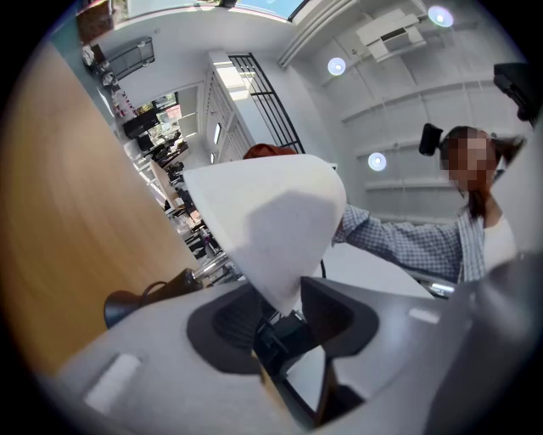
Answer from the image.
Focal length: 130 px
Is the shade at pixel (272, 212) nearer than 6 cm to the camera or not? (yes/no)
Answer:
no
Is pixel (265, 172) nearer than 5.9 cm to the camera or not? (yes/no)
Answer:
no
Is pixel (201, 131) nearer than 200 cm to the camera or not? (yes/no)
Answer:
no
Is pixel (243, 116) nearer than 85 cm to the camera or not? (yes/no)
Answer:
no
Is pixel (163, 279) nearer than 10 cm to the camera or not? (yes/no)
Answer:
no
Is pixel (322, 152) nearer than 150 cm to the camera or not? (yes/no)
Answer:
no
